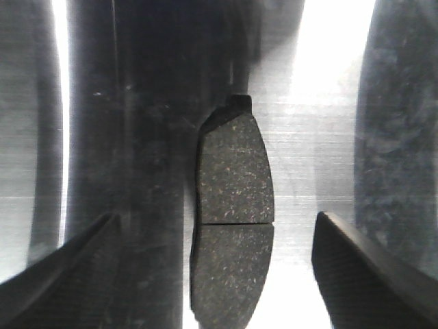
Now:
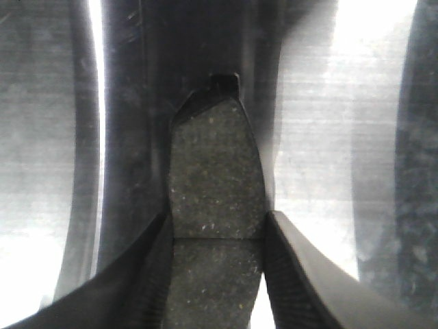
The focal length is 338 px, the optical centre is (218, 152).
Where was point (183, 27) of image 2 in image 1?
[197, 61]
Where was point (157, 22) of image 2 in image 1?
[177, 58]
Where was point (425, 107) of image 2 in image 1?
[376, 122]
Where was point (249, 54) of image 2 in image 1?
[247, 82]
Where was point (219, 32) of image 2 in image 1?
[224, 65]
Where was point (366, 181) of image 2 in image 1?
[337, 180]
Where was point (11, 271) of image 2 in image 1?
hidden
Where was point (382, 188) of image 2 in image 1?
[349, 184]
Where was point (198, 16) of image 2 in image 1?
[209, 53]
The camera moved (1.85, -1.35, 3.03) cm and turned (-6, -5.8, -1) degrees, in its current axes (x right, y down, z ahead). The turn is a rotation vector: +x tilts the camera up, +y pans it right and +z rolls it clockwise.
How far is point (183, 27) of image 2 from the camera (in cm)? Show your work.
Match in image 1: (197, 61)
Lens distortion: small
Corrected for the turn = (197, 61) rotated by (6, 5.8, 1) degrees = (233, 22)
Parallax in x = 233 - 183 = 50 px
Pixels from centre = 233 - 218 = 15 px
Depth = (focal length · move right - pixels from centre · move ahead) / parallax = (338 · 1.85 - 15 · 3.03) / 50 = (625.3 - 45.45) / 50 = 579.85 / 50 = 11.6 cm
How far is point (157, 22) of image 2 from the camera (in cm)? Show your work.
Match in image 1: (177, 58)
Lens distortion: small
Corrected for the turn = (177, 58) rotated by (6, 5.8, 1) degrees = (213, 19)
Parallax in x = 213 - 157 = 56 px
Pixels from centre = 213 - 218 = -5 px
Depth = (focal length · move right - pixels from centre · move ahead) / parallax = (338 · 1.85 - (-5) · 3.03) / 56 = (625.3 - (-15.15)) / 56 = 640.45 / 56 = 11.4 cm
